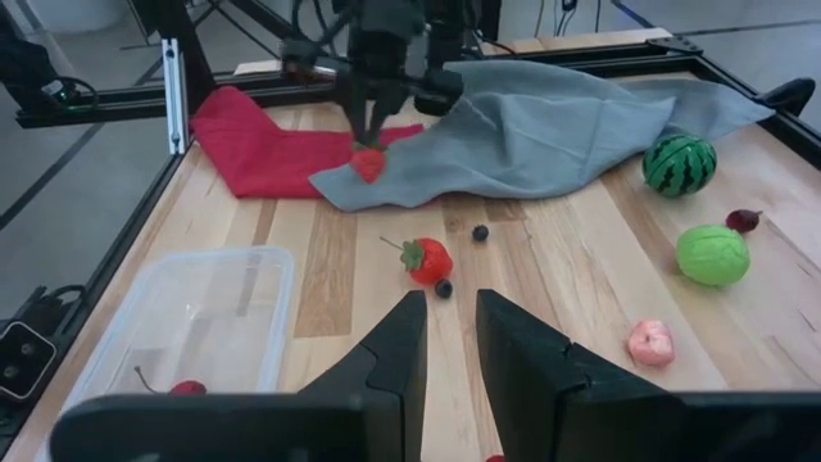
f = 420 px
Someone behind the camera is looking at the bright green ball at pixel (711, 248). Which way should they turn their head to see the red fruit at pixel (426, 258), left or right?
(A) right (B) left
B
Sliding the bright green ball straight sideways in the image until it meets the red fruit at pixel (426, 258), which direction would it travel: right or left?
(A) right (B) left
B
